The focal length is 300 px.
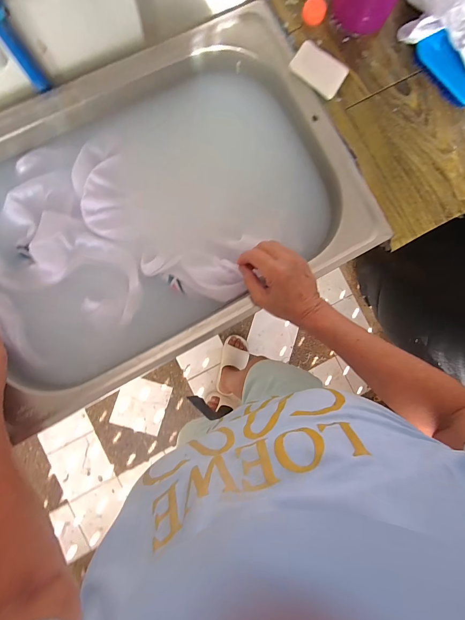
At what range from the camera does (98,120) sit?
0.43 meters

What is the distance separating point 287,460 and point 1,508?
0.31m

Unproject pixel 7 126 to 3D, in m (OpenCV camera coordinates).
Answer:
(-0.312, -0.255, 0.414)

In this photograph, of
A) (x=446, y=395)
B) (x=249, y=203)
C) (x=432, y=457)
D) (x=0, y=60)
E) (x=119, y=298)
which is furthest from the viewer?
(x=249, y=203)

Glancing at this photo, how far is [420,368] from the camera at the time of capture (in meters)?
0.35

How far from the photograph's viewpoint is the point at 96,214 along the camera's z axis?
439 mm

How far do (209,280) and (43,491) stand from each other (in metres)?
1.19

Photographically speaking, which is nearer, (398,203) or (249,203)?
(398,203)

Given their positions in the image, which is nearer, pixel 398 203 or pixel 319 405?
pixel 319 405

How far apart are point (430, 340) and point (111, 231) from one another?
0.76 m

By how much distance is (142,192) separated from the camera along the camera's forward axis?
46.8 centimetres

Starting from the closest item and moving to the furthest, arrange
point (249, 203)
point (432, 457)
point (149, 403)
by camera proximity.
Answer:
1. point (432, 457)
2. point (249, 203)
3. point (149, 403)

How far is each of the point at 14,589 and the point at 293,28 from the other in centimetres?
76.2

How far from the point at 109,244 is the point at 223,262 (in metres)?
0.17

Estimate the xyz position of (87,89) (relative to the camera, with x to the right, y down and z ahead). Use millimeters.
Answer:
(-200, -304, 413)

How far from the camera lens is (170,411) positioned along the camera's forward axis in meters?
1.20

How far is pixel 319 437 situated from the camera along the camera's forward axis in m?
0.20

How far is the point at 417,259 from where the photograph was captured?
3.318ft

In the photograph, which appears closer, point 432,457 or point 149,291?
point 432,457

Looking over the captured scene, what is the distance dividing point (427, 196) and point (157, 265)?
41.7cm

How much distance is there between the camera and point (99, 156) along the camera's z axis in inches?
17.62

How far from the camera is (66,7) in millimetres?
360

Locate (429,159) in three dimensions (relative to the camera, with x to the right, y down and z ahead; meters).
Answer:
(0.298, -0.227, 0.452)
